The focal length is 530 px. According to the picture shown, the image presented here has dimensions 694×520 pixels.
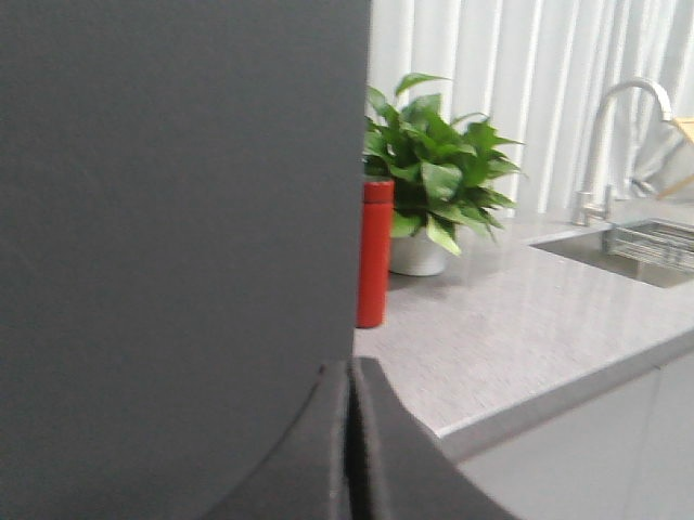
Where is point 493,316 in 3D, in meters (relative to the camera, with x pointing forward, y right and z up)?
(0.888, 0.250, -0.115)

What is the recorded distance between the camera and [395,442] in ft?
0.262

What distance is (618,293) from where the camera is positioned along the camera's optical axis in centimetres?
102.3

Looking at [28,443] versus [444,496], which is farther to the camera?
[28,443]

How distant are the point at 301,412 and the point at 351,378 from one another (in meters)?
0.016

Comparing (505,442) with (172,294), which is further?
(505,442)

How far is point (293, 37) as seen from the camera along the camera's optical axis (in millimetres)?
305

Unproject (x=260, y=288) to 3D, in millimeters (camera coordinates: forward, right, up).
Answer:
(341, -53, -26)

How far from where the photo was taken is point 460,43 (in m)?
1.345

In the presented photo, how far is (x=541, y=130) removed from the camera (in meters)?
1.563

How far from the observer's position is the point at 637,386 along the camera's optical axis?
821mm

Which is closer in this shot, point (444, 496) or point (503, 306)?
point (444, 496)

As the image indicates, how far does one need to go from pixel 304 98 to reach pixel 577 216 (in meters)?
1.414

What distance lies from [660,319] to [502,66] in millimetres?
814

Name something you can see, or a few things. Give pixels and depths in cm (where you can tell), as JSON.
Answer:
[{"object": "sunken sink", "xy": [641, 244]}, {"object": "leafy green plant", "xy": [434, 173], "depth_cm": 90.9}, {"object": "curved metal tap", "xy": [595, 155], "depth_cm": 152.4}, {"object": "white pot", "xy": [418, 256], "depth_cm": 102.0}, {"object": "tall red bottle", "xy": [374, 255], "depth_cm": 79.1}, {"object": "grey speckled counter", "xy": [521, 337], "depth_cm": 82.0}]

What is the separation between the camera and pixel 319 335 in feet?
1.223

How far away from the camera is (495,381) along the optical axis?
694 mm

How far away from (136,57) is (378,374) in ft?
0.756
